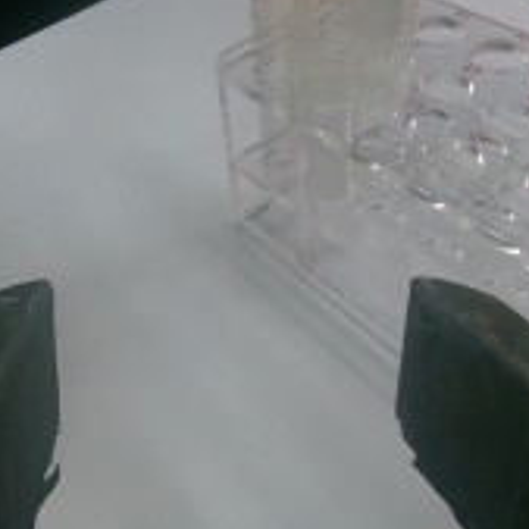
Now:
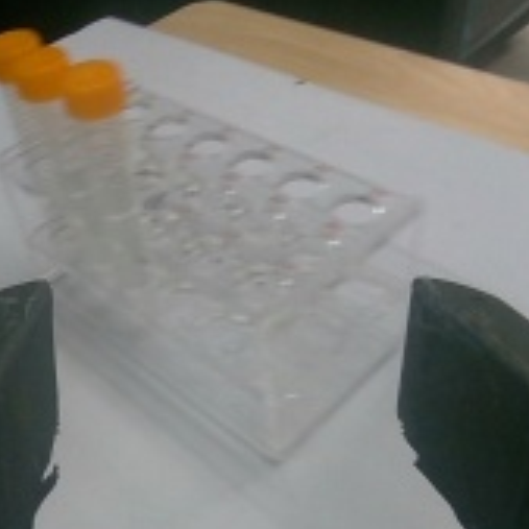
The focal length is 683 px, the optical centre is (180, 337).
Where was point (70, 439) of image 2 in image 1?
[275, 410]
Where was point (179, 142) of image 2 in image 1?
[458, 50]
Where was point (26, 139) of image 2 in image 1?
[262, 32]
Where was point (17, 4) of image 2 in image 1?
out of view
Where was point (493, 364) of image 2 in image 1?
on the gripper
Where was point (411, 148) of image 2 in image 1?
out of view
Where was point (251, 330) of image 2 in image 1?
out of view
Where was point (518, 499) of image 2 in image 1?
on the gripper
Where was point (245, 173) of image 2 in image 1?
out of view
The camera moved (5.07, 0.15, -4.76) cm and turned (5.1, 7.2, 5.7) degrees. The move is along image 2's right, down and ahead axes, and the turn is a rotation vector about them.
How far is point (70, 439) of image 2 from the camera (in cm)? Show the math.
Same point in image 1: (275, 410)
Lens distortion: small
Without the rotation = (275, 410) rotated by (-5.1, -7.2, -5.7) degrees = (199, 466)
Parallax in x = 199 - 70 = 129 px
Pixels from centre = 199 - 180 = 19 px
Depth = (focal length * move right - pixels from centre * move ahead) / parallax = (683 * 5.07 - 19 * (-4.76)) / 129 = (3462.81 - (-90.44)) / 129 = 3553.25 / 129 = 27.5 cm
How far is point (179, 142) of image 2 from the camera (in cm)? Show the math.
Same point in image 1: (458, 50)
Lens distortion: small
Without the rotation = (458, 50) rotated by (-5.1, -7.2, -5.7) degrees = (331, 109)
Parallax in x = 331 - 179 = 152 px
Pixels from centre = 331 - 180 = 151 px
Depth = (focal length * move right - pixels from centre * move ahead) / parallax = (683 * 5.07 - 151 * (-4.76)) / 152 = (3462.81 - (-718.76)) / 152 = 4181.57 / 152 = 27.5 cm
